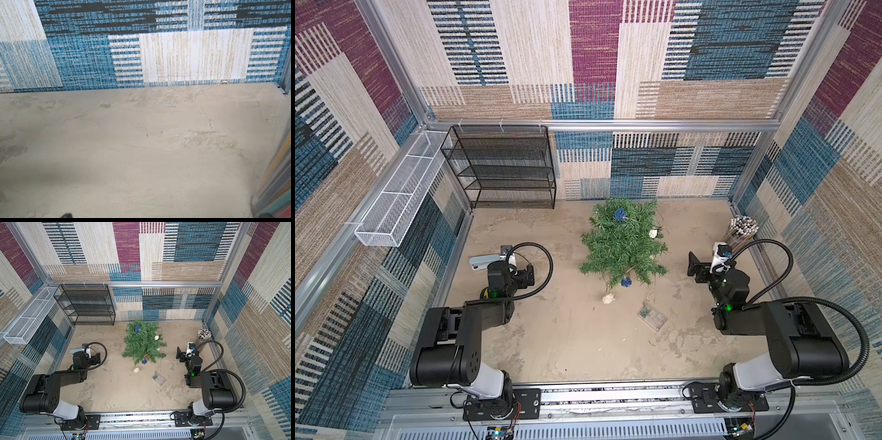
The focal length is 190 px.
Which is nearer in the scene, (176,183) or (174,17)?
(176,183)

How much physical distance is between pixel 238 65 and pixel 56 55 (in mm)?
451

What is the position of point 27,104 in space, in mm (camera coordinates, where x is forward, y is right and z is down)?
(463, -257, -7)

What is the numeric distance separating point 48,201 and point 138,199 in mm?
115

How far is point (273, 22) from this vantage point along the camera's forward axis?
411 mm

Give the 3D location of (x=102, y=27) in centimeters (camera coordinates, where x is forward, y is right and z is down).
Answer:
(46.4, -9.5, -17.2)

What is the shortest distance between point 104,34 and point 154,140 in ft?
0.917

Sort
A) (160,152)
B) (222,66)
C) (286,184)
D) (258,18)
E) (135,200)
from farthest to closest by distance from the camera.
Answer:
(222,66) > (258,18) > (160,152) > (135,200) > (286,184)

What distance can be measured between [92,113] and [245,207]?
0.314 m

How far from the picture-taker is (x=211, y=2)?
1.349ft

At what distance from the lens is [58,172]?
29.1 centimetres

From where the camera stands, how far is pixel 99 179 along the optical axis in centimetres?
27.0

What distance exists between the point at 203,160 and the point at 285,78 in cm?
33.7

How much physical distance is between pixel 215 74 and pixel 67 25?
369 millimetres

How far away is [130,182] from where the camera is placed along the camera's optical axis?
0.260 meters

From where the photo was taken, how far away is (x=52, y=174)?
289 mm

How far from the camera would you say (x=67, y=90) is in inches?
19.70

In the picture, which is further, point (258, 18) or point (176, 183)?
point (258, 18)

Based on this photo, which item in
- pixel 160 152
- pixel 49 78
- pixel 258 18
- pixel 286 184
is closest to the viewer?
pixel 286 184

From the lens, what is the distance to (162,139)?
0.322 m

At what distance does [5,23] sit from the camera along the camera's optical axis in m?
0.481

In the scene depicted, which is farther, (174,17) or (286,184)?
(174,17)

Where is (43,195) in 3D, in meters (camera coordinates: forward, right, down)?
(0.262, -0.130, 0.105)
